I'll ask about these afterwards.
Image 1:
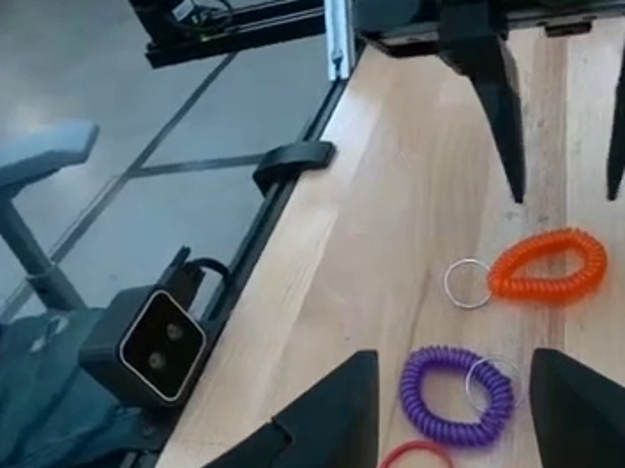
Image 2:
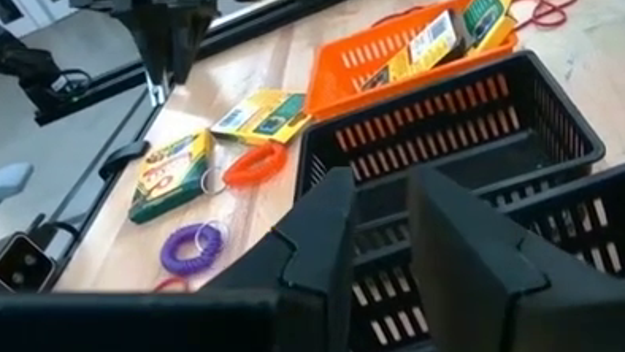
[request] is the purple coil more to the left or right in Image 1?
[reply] right
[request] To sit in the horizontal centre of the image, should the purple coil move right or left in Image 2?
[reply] right
